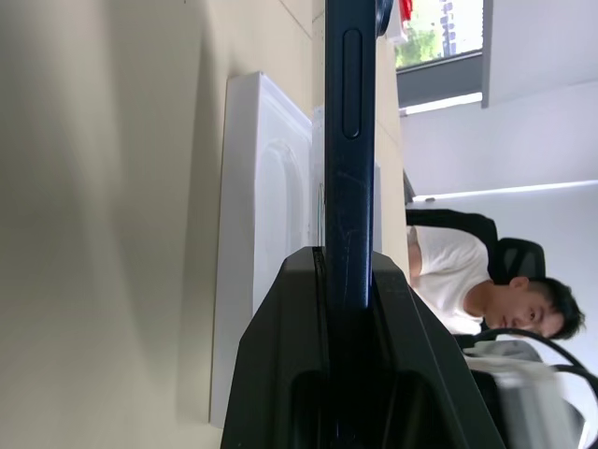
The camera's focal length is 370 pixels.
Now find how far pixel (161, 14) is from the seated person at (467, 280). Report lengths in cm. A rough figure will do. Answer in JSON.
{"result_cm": 109}
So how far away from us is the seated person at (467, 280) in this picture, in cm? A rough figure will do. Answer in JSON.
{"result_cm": 106}
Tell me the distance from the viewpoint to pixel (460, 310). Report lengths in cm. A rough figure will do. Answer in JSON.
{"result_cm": 105}
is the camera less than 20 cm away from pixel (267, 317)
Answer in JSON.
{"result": true}
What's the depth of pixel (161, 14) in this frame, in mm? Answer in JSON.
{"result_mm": 148}
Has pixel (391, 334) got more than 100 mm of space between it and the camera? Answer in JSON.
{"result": false}
